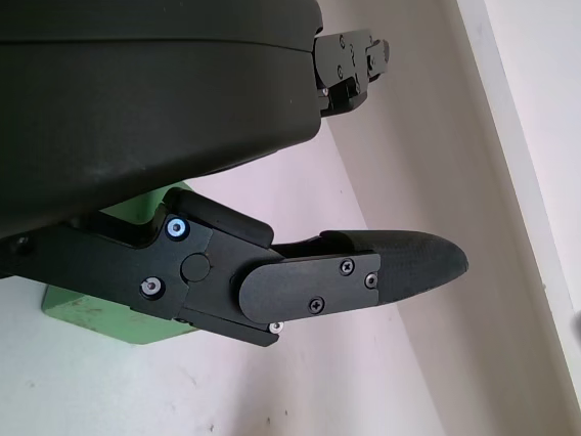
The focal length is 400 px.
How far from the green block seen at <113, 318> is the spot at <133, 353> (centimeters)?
2.6 centimeters

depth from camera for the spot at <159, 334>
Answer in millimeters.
145 millimeters

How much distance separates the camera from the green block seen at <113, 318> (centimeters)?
13.2 centimeters

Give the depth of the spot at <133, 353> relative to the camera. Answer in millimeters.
151 millimeters

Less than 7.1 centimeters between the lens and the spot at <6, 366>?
no

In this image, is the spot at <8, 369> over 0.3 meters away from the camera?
no

